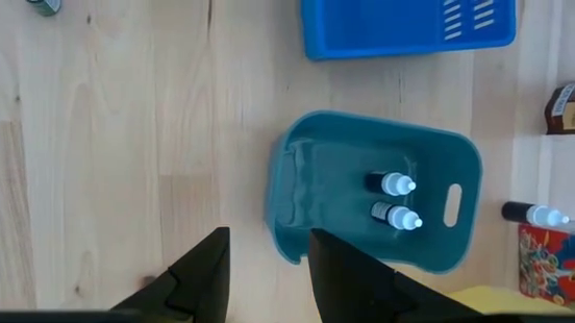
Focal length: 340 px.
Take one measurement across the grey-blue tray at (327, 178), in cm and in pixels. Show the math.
Real span ≈ 15.8 cm
Edge pixels: (268, 184), (478, 201)
Span in the image = √((478 − 268)² + (201 − 184)²) = 211 px
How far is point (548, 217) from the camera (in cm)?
28.7
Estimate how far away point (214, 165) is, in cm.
26.9
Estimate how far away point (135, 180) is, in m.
0.26
